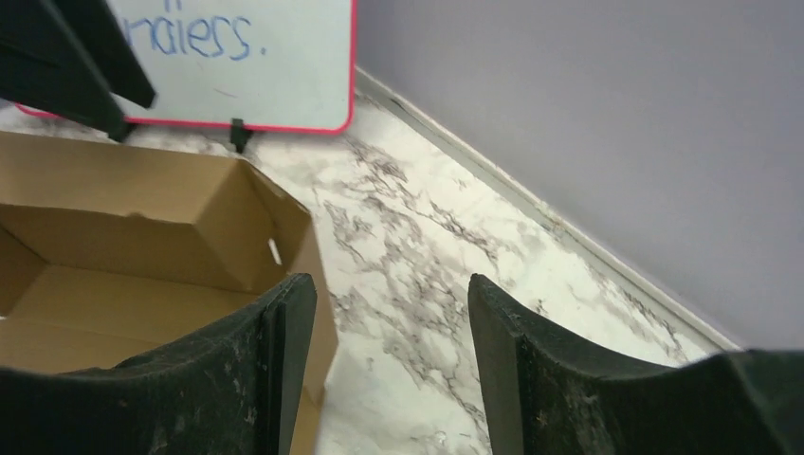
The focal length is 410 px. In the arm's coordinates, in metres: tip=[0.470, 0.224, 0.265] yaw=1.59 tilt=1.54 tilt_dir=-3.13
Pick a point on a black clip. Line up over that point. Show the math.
Black clip: pixel (238, 133)
Spot straight below the gripper: (374, 432)
Error right in the picture ≈ -0.179 m
Error up in the picture ≈ 0.320 m
Picture right, in the arm's axes = (cos(yaw), sin(yaw)) = (cos(1.59), sin(1.59)) = (-0.019, 1.000)
Picture up, in the arm's axes = (-sin(yaw), cos(yaw)) = (-1.000, -0.019)
Move = error right × picture right + error up × picture up = -0.179 × (-0.019, 1.000) + 0.320 × (-1.000, -0.019) = (-0.317, -0.185) m
Goal = tip + move = (0.470, 0.224) + (-0.317, -0.185) = (0.153, 0.039) m
Length of the move = √((-0.317)² + (-0.185)²) = 0.367 m
Lined up before moving (within 0.02 m)? 0.367 ≥ 0.02, so no
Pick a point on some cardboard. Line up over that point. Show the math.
Cardboard: pixel (101, 210)
Spot straight below the gripper: (374, 432)
Error right in the picture ≈ -0.155 m
Error up in the picture ≈ 0.066 m
Picture right, in the arm's axes = (cos(yaw), sin(yaw)) = (cos(1.59), sin(1.59)) = (-0.019, 1.000)
Picture up, in the arm's axes = (-sin(yaw), cos(yaw)) = (-1.000, -0.019)
Move = error right × picture right + error up × picture up = -0.155 × (-0.019, 1.000) + 0.066 × (-1.000, -0.019) = (-0.063, -0.156) m
Goal = tip + move = (0.470, 0.224) + (-0.063, -0.156) = (0.407, 0.068) m
Length of the move = √((-0.063)² + (-0.156)²) = 0.168 m
Lined up before moving (within 0.02 m)? 0.168 ≥ 0.02, so no
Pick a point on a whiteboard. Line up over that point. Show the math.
Whiteboard: pixel (244, 59)
Spot straight below the gripper: (374, 432)
Error right in the picture ≈ -0.173 m
Error up in the picture ≈ 0.378 m
Picture right, in the arm's axes = (cos(yaw), sin(yaw)) = (cos(1.59), sin(1.59)) = (-0.019, 1.000)
Picture up, in the arm's axes = (-sin(yaw), cos(yaw)) = (-1.000, -0.019)
Move = error right × picture right + error up × picture up = -0.173 × (-0.019, 1.000) + 0.378 × (-1.000, -0.019) = (-0.375, -0.180) m
Goal = tip + move = (0.470, 0.224) + (-0.375, -0.180) = (0.095, 0.044) m
Length of the move = √((-0.375)² + (-0.180)²) = 0.416 m
Lined up before moving (within 0.02 m)? 0.416 ≥ 0.02, so no
